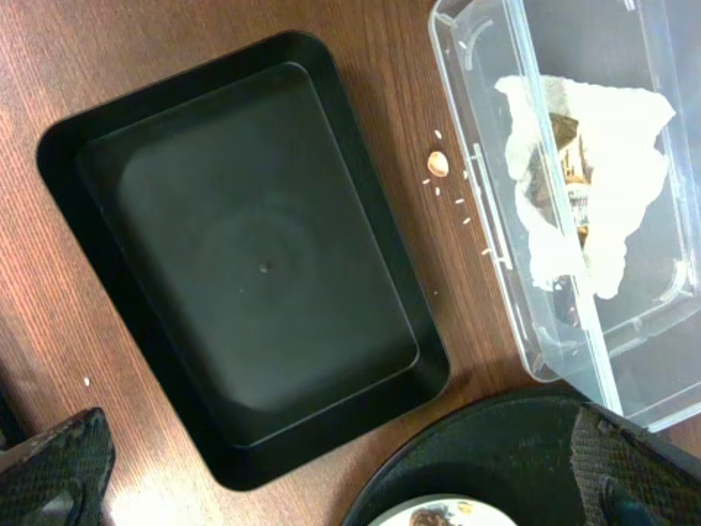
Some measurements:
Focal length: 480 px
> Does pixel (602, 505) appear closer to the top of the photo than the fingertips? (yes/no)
no
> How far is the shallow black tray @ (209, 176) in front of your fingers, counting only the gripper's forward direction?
25.2 centimeters
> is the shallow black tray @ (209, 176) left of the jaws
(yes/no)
yes
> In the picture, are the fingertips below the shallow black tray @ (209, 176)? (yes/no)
yes
